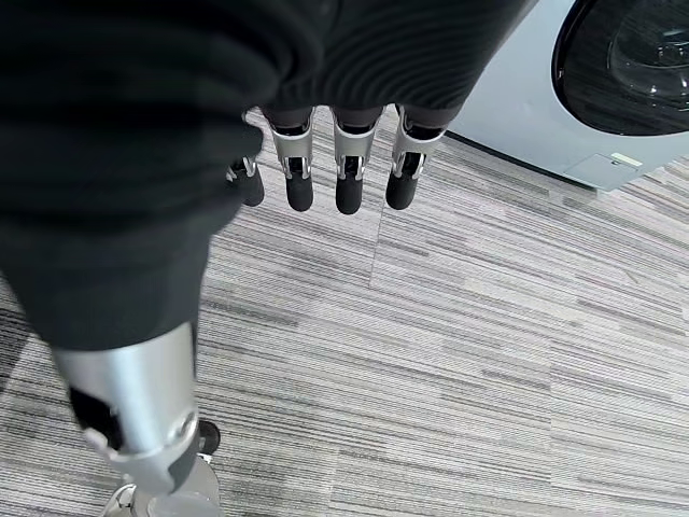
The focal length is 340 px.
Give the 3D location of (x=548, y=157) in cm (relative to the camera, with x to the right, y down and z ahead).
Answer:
(56.1, -29.5, 84.8)

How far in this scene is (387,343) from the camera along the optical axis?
67.1 cm

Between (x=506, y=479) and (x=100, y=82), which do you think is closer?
(x=100, y=82)

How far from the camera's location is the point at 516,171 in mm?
891

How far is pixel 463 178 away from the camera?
0.841 metres

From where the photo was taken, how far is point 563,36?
23.05 inches

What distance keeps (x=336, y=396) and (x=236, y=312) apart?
0.239 metres

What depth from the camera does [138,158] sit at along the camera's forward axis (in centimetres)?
5.2

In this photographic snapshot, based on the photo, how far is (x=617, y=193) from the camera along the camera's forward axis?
38.11 inches

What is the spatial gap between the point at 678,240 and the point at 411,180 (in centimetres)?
128.7

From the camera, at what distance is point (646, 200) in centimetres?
99.3

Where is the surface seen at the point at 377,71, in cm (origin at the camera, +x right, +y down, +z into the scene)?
(1.2, -4.7, 7.9)

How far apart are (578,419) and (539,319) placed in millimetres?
223

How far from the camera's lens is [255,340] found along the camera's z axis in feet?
2.008

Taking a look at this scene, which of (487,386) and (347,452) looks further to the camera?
(487,386)

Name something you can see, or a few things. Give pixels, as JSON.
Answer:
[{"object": "striped floor", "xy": [484, 357]}]

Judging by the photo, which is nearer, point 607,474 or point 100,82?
point 100,82

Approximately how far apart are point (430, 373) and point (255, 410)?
1.126 feet
